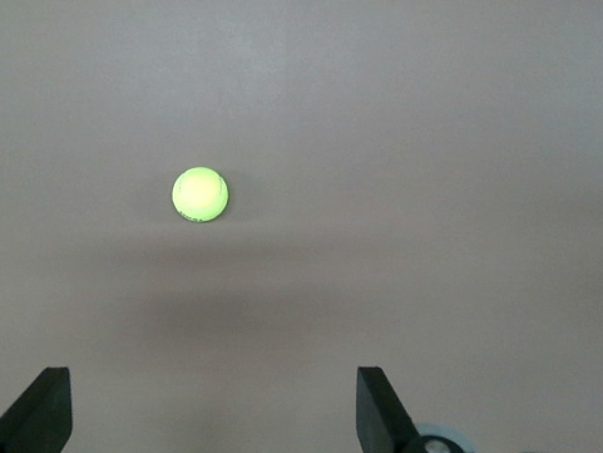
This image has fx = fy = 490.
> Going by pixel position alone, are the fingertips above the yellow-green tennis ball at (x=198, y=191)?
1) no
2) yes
1
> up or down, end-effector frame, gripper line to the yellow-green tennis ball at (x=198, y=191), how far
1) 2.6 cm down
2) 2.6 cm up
2
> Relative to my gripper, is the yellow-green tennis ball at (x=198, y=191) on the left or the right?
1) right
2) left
2
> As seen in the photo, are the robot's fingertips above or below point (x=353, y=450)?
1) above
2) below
1
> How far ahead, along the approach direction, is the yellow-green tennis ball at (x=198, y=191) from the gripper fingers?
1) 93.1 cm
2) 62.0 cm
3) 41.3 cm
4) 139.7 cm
3
